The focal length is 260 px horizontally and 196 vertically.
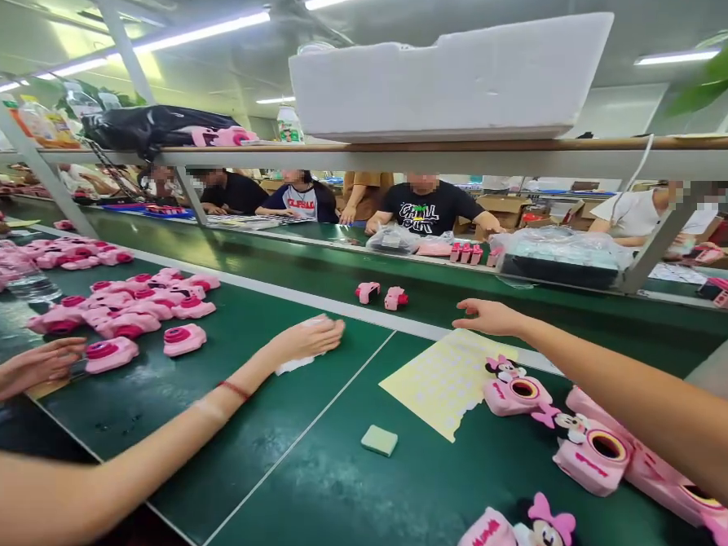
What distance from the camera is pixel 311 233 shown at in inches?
79.65

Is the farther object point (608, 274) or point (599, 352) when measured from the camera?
point (608, 274)

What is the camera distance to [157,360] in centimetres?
57.2

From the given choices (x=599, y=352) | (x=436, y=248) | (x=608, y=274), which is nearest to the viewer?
(x=599, y=352)

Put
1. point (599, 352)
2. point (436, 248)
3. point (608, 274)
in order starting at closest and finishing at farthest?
point (599, 352) → point (608, 274) → point (436, 248)

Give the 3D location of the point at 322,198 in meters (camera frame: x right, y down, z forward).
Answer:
(-0.287, -0.721, 1.940)

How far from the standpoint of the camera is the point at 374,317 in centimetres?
62.4

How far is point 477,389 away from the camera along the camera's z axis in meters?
0.39

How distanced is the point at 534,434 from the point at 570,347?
0.617 feet

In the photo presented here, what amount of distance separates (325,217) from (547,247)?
1.55 m

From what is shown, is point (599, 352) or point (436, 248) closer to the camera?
point (599, 352)

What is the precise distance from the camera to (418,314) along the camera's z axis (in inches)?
58.82

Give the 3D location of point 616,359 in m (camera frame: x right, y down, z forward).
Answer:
(0.244, 0.112, 0.210)

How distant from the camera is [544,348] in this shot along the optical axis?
28.5cm

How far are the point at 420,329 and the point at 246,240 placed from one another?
1407mm

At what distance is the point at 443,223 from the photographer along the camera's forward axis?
57.57 inches

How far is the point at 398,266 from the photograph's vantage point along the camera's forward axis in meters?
1.03

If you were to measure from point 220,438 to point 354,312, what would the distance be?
0.35m

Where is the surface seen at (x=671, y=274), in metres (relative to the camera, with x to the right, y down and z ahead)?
(1.186, 0.010, 0.794)

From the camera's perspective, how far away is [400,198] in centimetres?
154.1

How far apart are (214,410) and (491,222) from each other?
52.89 inches

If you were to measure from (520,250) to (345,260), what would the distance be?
0.72 meters

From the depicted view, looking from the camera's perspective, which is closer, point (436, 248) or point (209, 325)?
point (209, 325)
